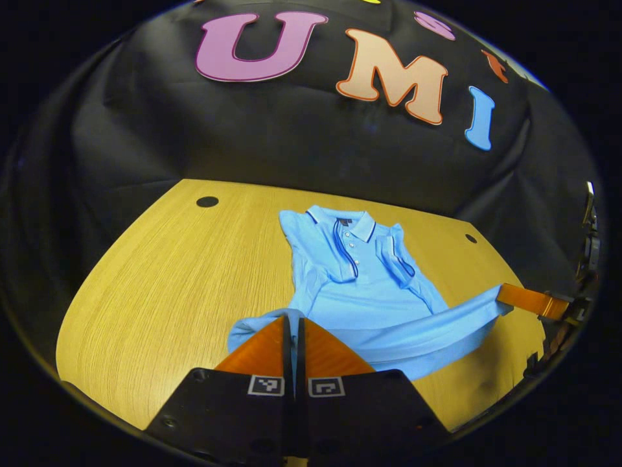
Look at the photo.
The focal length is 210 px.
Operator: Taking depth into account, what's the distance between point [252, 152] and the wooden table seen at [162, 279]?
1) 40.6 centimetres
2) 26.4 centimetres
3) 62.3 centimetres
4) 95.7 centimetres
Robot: 1
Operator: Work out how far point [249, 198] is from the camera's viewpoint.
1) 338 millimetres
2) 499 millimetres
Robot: 2
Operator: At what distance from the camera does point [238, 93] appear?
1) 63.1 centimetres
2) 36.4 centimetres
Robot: 2
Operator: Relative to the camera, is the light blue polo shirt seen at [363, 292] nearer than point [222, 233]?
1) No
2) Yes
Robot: 2
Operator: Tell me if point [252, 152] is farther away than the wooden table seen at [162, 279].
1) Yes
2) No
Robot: 1
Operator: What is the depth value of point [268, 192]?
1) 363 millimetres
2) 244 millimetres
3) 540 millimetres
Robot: 3
